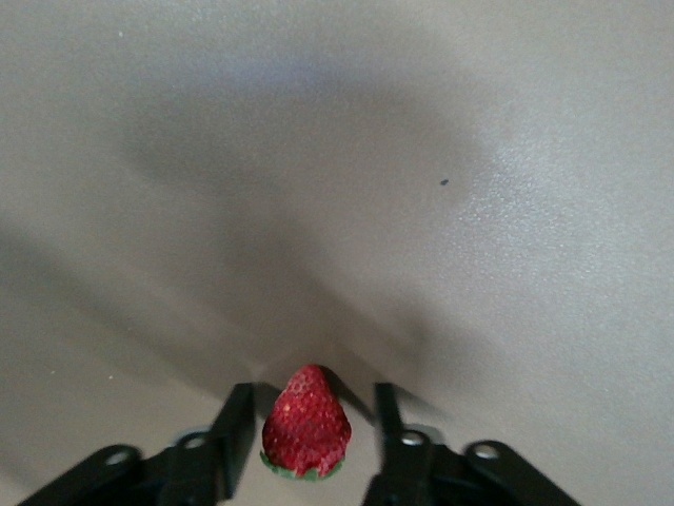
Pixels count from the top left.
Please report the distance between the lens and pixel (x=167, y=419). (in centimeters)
16.5 cm
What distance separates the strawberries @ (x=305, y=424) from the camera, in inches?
5.2 in
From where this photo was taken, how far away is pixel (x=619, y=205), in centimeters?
12.4 cm
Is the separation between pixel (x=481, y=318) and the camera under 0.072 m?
no
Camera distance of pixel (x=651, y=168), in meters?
0.120 m
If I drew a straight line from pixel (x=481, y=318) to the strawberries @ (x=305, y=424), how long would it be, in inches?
2.7 in
